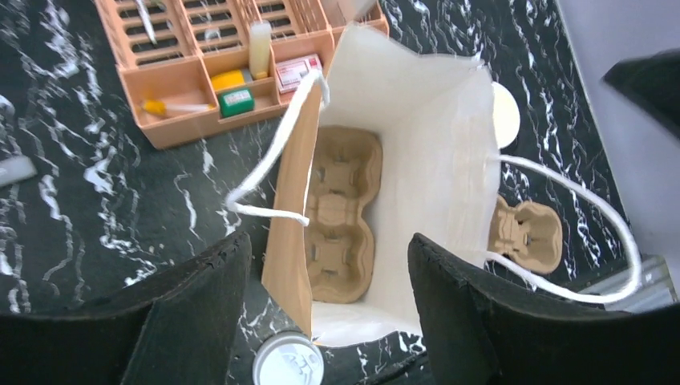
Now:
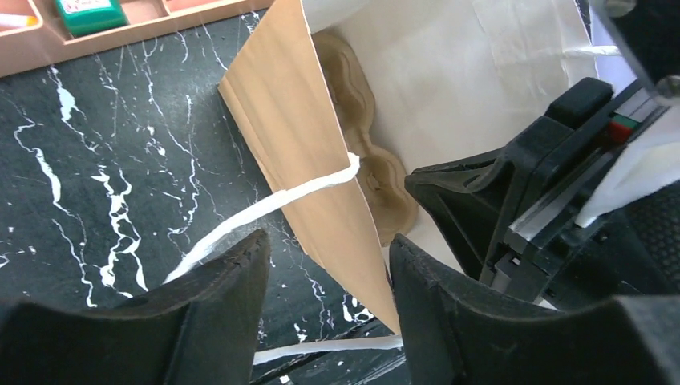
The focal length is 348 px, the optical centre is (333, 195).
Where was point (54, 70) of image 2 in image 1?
[203, 140]
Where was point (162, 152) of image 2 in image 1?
[263, 196]
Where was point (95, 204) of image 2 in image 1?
[216, 231]
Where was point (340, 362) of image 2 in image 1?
out of view
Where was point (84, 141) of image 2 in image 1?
[214, 186]
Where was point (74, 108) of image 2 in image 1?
[211, 165]
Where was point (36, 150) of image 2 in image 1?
[185, 191]
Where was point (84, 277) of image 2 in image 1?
hidden
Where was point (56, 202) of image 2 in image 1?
[191, 228]
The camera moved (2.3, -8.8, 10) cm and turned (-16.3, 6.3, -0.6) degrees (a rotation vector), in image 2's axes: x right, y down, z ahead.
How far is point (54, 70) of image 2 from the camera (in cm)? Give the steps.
Same point in image 1: (203, 140)
Lens distortion: small
Corrected for the turn = (203, 140) rotated by (16.3, -6.3, 0.6) degrees = (143, 23)
Disparity in x = 143 - 54 = 89 px
Pixels from centre = 143 - 333 = -190 px
Depth = (focal length * move right - pixels from centre * move ahead) / disparity = (348 * 2.3 - (-190) * 10) / 89 = (800.4 - (-1900)) / 89 = 2700.4 / 89 = 30.3 cm
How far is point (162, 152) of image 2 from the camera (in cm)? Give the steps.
Same point in image 1: (263, 196)
Lens distortion: small
Corrected for the turn = (263, 196) rotated by (16.3, -6.3, 0.6) degrees = (219, 92)
Disparity in y = 92 - 152 = -60 px
Pixels from centre = 92 - 195 = -103 px
Depth = (focal length * move down - pixels from centre * move ahead) / disparity = (348 * (-8.8) - (-103) * 10) / (-60) = (-3062.4 - (-1030)) / (-60) = -2032.4 / (-60) = 33.9 cm
